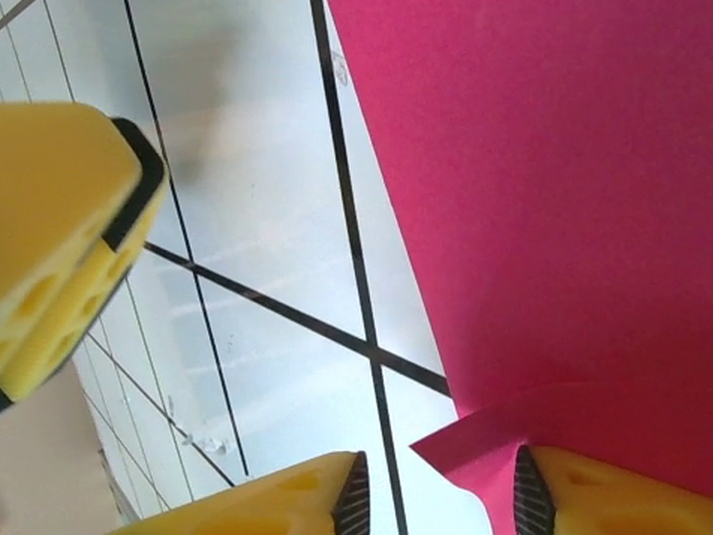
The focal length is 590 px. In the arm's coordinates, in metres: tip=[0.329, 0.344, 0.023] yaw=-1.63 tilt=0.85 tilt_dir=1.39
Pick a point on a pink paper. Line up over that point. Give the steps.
Pink paper: pixel (626, 150)
Going straight down, the gripper lands at: (461, 468)
Offset right in the picture ≈ 0.020 m
Offset up in the picture ≈ 0.053 m
Picture right, in the arm's axes = (cos(yaw), sin(yaw)) = (cos(-1.63), sin(-1.63)) = (-0.059, -0.998)
Picture up, in the arm's axes = (-sin(yaw), cos(yaw)) = (0.998, -0.059)
Move = offset right * picture right + offset up * picture up = 0.020 * (-0.059, -0.998) + 0.053 * (0.998, -0.059) = (0.052, -0.023) m
Target = tip + move = (0.329, 0.344) + (0.052, -0.023) = (0.381, 0.321) m
Length of the move = sqrt(0.052^2 + (-0.023)^2) = 0.057 m
Lined up already (within 0.02 m)? 0.057 >= 0.02, so no
